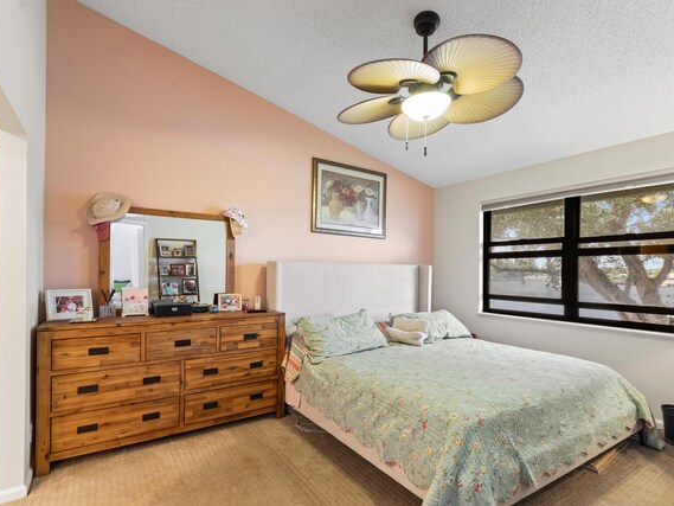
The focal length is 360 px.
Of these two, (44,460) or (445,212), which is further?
(445,212)

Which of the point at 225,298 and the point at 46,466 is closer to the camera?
the point at 46,466

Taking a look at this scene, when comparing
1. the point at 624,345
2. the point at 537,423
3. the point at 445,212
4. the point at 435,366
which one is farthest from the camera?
the point at 445,212

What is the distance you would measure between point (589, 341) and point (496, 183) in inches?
73.8

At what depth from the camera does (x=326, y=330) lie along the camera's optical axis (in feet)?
10.00

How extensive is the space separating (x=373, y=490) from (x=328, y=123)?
10.6 feet

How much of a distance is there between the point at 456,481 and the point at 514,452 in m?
0.38

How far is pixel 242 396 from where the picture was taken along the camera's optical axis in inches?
116

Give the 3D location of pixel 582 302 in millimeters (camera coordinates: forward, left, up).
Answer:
(3549, -2393, -486)

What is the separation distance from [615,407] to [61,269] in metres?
4.04

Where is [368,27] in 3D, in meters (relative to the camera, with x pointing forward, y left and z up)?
(2.37, -0.21, 1.48)

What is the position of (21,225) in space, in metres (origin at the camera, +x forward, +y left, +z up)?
(2.04, 1.81, 0.16)

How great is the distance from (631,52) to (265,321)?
3.14 m

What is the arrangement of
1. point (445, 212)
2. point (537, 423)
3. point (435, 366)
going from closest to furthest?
1. point (537, 423)
2. point (435, 366)
3. point (445, 212)

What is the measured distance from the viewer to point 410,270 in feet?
14.5

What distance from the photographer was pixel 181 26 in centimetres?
279

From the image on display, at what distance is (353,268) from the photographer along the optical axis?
3.91 meters

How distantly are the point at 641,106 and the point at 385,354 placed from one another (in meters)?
2.69

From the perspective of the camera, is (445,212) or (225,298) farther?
(445,212)

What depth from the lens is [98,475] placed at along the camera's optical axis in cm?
225

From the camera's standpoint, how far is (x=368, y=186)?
427cm

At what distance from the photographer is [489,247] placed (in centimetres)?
431

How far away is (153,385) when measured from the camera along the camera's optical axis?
258 cm
